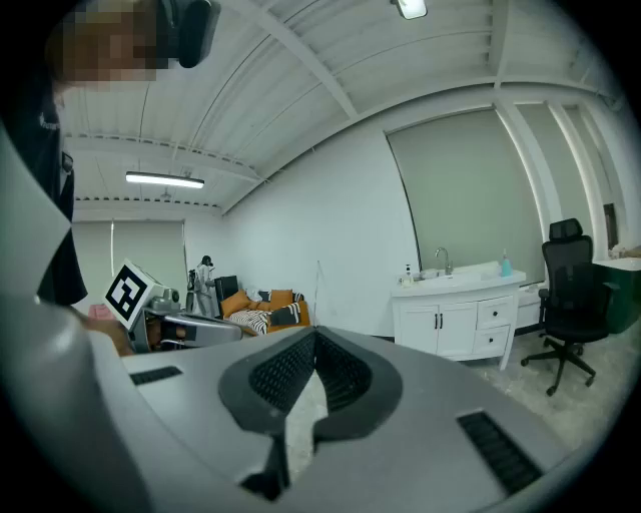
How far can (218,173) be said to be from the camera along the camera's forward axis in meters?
2.242

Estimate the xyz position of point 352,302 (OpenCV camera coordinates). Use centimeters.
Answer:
(41.5, 59.0, 181.3)

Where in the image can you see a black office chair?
(567,300)

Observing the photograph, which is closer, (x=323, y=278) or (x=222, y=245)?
(x=323, y=278)

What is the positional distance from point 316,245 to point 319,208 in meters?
0.506

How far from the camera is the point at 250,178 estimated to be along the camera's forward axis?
238.0 centimetres

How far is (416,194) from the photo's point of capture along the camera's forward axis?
57.39 inches

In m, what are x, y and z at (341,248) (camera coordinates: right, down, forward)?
(0.276, -0.072, 1.853)

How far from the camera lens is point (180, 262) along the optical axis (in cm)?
289.1

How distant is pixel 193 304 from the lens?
7.501 feet

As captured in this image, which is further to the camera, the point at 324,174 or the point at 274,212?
the point at 274,212

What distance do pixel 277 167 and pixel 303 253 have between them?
1.466 metres

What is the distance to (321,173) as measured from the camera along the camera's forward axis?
194.6 centimetres

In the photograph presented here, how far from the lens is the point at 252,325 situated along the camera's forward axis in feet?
6.305

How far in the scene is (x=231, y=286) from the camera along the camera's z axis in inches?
121.59

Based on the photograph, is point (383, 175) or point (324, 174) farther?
point (324, 174)

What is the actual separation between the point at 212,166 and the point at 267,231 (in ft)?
4.656

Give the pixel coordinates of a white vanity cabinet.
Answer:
(458, 319)

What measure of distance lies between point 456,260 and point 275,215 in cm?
263.0
